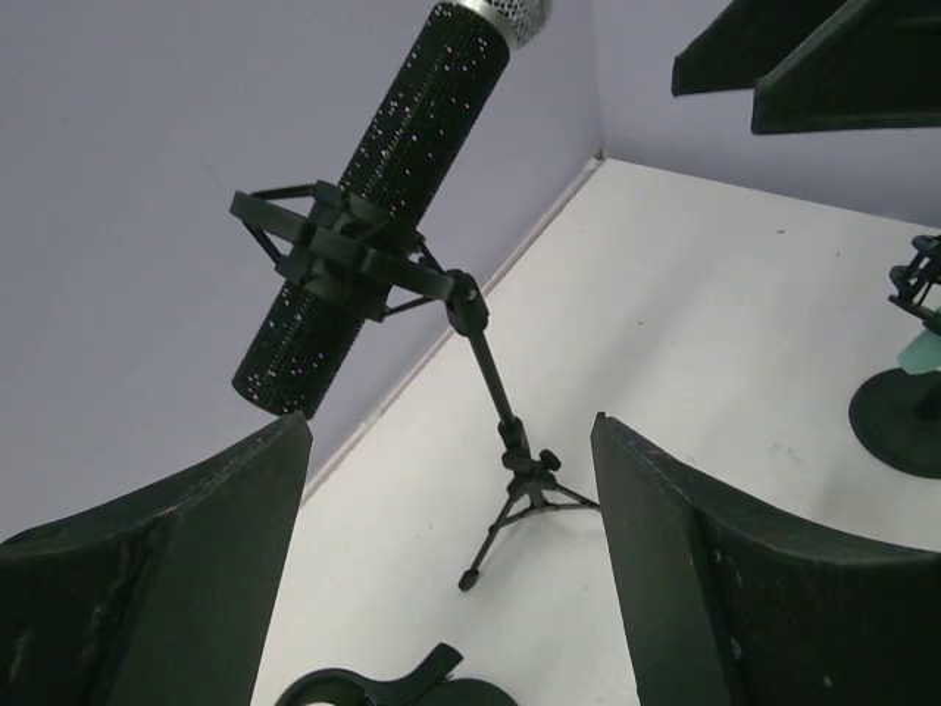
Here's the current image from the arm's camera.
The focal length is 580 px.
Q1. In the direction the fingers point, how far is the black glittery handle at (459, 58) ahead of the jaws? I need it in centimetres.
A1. Approx. 16.1 cm.

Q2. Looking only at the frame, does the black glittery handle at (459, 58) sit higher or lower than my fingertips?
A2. Higher.

